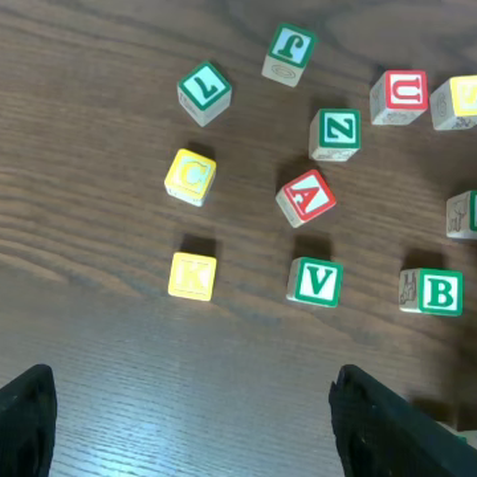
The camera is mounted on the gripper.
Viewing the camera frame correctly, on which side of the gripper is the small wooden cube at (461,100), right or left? Right.
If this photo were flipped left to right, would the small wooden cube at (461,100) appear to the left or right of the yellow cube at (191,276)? Left.
